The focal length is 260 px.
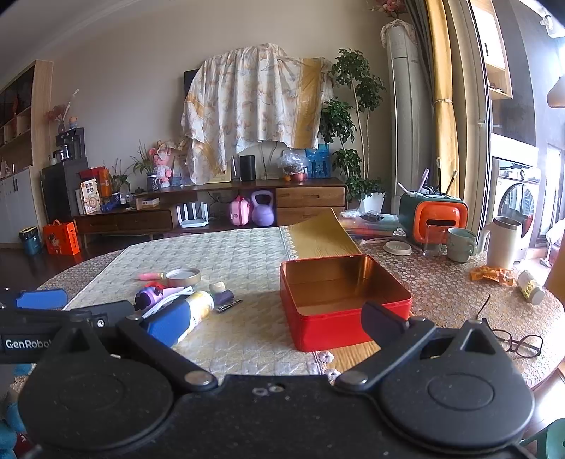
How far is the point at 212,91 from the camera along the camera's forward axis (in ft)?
6.032

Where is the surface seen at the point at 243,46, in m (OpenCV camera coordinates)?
(-0.285, -1.621, 1.741)

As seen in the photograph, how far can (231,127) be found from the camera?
1923 mm

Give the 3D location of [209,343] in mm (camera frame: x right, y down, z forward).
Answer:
(-103, 155, 367)

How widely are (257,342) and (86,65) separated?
3231 mm

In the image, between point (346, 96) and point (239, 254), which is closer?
point (239, 254)

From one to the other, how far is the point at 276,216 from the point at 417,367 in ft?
6.191

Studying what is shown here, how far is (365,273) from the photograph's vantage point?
1.658 feet

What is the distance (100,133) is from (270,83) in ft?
5.769

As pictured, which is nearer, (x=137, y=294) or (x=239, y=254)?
(x=137, y=294)

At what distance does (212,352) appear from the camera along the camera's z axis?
34.7cm

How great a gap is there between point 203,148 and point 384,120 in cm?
145.4

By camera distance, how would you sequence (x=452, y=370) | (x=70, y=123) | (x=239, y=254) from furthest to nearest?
(x=70, y=123) > (x=239, y=254) > (x=452, y=370)

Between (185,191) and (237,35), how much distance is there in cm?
142.7

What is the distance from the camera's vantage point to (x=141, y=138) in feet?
6.775

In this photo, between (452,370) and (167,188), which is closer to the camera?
(452,370)

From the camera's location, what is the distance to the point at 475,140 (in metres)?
1.289

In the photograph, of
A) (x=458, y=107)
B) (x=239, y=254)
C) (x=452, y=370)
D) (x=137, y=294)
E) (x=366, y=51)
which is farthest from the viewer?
(x=366, y=51)

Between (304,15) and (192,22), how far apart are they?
1.003 meters

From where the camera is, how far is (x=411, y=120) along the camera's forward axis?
154.4cm

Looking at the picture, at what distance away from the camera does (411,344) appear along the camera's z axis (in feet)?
0.225

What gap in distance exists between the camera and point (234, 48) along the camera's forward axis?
1750mm

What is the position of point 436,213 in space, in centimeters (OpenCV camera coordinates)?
(43.7, -7.7, 62.8)
